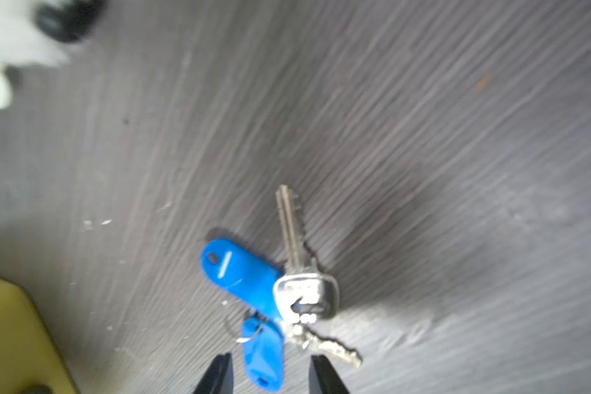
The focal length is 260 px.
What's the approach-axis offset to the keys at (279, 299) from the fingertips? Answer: 2.0 cm forward.
